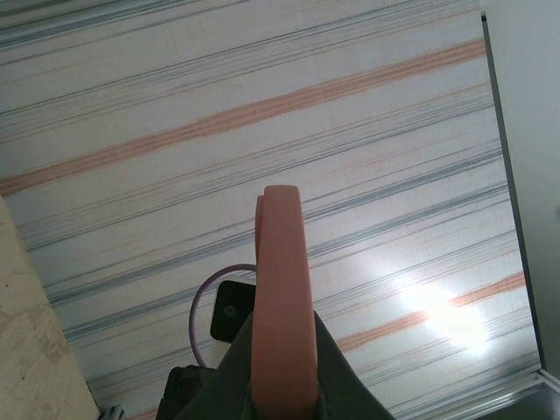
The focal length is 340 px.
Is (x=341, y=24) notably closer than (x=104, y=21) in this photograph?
No

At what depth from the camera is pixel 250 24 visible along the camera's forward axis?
0.619 meters

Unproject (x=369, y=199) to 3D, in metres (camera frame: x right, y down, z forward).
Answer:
(0.192, -0.018, 0.705)

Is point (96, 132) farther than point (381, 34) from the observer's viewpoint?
No

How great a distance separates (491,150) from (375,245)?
32.5 centimetres

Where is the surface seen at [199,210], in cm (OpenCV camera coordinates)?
(-14.9, 0.5, 65.6)

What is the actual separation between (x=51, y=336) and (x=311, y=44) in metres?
0.681

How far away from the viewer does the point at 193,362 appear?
70.0 cm

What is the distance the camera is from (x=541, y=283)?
2.715ft

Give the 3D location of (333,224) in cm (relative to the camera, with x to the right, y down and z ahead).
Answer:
(11.7, 3.4, 70.2)

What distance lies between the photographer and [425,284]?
75.5 centimetres

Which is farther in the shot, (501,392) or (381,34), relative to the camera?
(501,392)

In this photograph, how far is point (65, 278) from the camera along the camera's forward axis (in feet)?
2.087

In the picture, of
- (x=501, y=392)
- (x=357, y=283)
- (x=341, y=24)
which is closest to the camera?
(x=341, y=24)

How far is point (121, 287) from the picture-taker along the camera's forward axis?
2.149ft

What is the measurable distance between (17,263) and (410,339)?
77.9cm

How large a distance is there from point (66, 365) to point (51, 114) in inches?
16.96

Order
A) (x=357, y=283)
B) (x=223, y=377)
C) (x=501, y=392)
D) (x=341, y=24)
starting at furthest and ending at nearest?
(x=501, y=392) → (x=357, y=283) → (x=341, y=24) → (x=223, y=377)

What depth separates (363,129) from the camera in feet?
2.236

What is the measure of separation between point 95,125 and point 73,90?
0.224ft

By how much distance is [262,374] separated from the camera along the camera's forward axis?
0.202 feet

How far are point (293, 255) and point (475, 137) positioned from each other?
78.3 centimetres

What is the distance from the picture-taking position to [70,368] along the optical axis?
0.572 metres
